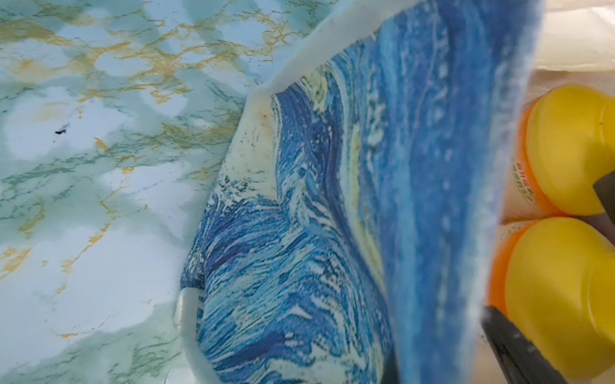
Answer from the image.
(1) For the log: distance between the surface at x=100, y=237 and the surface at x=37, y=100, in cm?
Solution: 8.6
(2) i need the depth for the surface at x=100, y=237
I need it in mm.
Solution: 301
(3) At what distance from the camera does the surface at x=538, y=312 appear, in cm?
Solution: 15.9
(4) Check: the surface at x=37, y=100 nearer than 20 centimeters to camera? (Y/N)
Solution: N
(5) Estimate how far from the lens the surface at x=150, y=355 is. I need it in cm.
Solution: 30.1
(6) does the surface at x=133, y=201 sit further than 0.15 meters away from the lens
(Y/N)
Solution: Y
